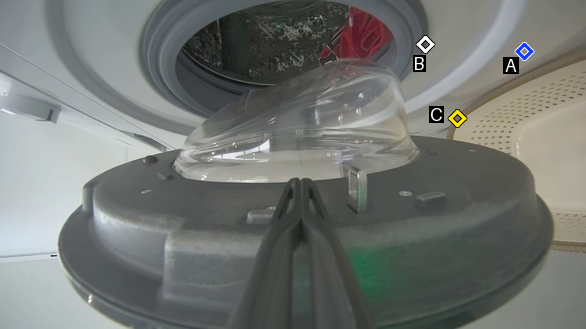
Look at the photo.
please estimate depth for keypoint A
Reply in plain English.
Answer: I'd say 193 mm.
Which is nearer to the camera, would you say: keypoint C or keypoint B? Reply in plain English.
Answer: It looks like keypoint B is nearer.
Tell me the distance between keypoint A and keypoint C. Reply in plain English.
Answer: About 172 mm apart.
